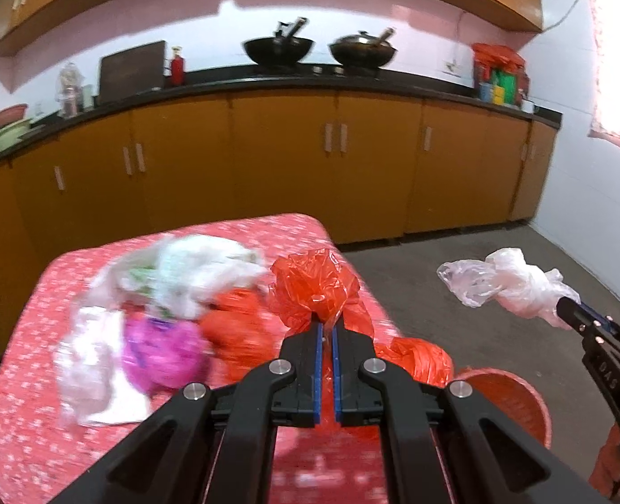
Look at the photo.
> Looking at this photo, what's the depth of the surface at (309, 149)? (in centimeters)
About 95.9 centimeters.
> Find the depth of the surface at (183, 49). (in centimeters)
About 103.0 centimeters.
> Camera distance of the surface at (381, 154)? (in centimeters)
About 102.5 centimeters.
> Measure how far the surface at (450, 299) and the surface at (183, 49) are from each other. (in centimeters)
About 173.9 centimeters.
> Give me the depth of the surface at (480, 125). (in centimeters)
About 101.6 centimeters.
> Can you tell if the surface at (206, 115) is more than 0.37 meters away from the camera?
Yes.
